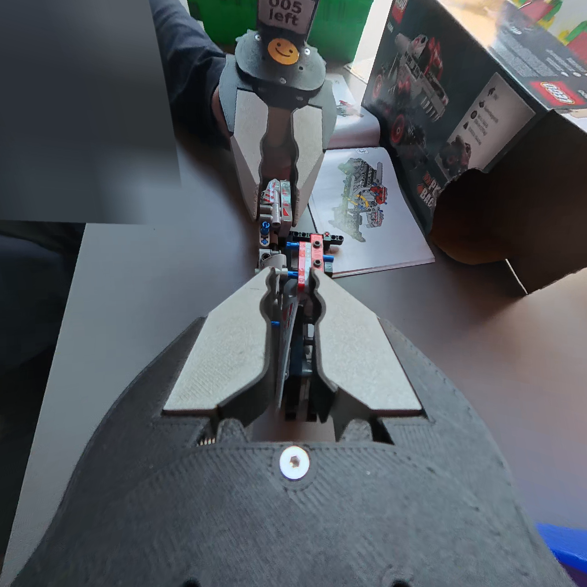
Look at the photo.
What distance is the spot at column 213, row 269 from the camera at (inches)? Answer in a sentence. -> The distance from the camera to the spot at column 213, row 269 is 9.9 in.
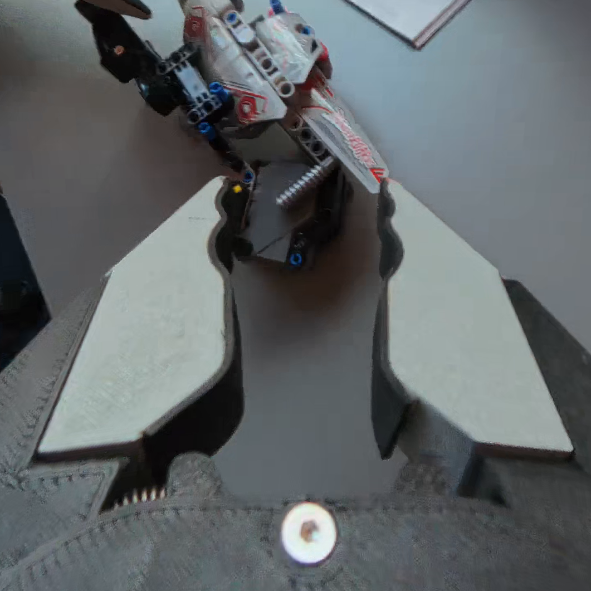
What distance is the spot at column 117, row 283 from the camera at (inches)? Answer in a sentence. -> The distance from the camera to the spot at column 117, row 283 is 3.7 in.
